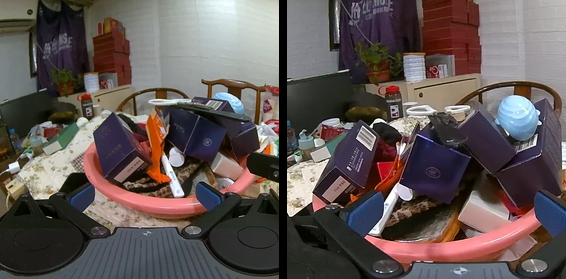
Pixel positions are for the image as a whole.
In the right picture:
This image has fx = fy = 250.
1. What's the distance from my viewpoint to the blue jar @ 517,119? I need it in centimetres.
Looks like 26.0 cm.
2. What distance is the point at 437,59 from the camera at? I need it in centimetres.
Maybe 146.7 cm.
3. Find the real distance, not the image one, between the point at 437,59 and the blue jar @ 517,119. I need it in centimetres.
About 129.1 cm.
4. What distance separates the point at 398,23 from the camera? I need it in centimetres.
It's roughly 176.8 cm from the lens.
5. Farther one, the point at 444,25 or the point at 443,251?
The point at 444,25 is further away.
